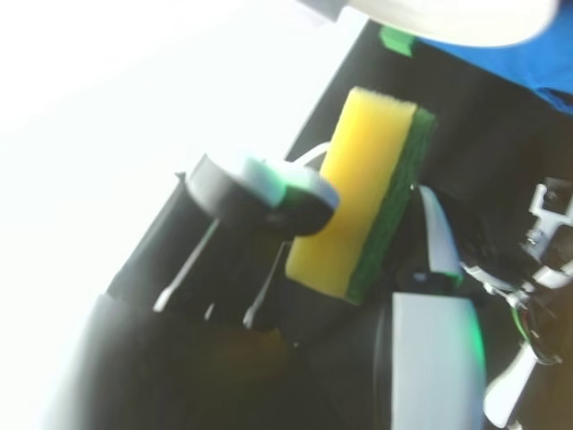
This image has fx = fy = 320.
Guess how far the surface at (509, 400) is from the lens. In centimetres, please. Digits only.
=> 51.7
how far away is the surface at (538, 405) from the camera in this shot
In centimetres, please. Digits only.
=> 50.5
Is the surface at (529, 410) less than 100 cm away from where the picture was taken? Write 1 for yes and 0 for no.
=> 1
